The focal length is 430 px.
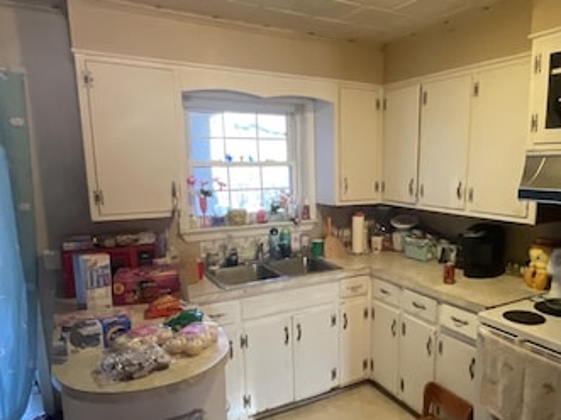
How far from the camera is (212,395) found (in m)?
1.84

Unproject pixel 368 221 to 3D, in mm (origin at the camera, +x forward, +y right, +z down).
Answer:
(3590, 778, 104)

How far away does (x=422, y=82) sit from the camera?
2.95 m

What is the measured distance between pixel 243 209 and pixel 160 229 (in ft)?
1.99

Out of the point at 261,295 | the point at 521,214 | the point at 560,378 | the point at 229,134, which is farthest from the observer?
the point at 229,134

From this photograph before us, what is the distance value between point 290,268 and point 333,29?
172 centimetres

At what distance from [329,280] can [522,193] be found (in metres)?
1.38

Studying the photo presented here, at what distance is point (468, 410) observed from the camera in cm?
214

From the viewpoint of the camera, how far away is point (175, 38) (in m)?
2.87

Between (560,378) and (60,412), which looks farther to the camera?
(60,412)

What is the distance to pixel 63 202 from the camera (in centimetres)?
292

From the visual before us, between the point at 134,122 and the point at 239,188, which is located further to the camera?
the point at 239,188

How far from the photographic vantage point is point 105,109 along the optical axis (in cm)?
273

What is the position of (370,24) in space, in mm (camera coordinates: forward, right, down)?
(2905, 628, -1215)

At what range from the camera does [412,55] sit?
3124 millimetres

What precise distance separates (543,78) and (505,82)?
310 millimetres

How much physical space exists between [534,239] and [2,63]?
3234 mm

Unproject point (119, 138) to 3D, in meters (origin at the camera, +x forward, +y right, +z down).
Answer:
(2.76, -0.88, -0.39)

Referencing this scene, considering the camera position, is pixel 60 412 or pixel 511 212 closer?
pixel 511 212

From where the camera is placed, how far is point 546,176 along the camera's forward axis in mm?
1953

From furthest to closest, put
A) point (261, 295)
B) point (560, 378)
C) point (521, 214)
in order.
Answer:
point (261, 295)
point (521, 214)
point (560, 378)

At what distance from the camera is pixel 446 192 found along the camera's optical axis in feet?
9.05

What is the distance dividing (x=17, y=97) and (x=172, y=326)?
5.28 feet
